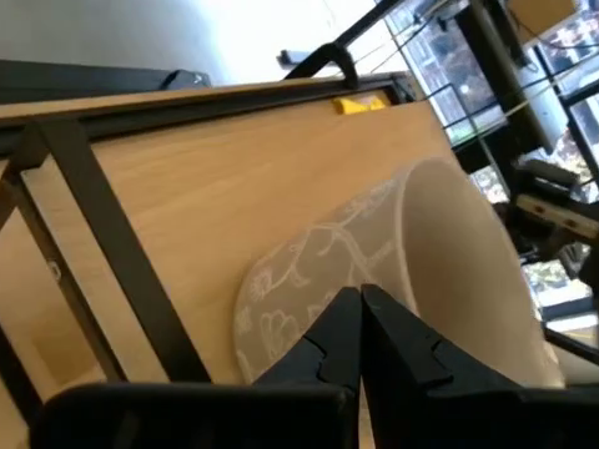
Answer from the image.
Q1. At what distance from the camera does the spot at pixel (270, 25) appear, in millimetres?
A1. It's about 2289 mm away.

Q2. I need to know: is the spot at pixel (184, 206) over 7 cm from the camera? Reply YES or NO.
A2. YES

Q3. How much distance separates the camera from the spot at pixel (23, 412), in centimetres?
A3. Roughly 23.2 cm from the viewpoint.

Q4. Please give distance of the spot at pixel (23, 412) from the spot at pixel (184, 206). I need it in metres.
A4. Looks like 0.166 m.

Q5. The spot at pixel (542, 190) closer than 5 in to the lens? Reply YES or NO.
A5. NO

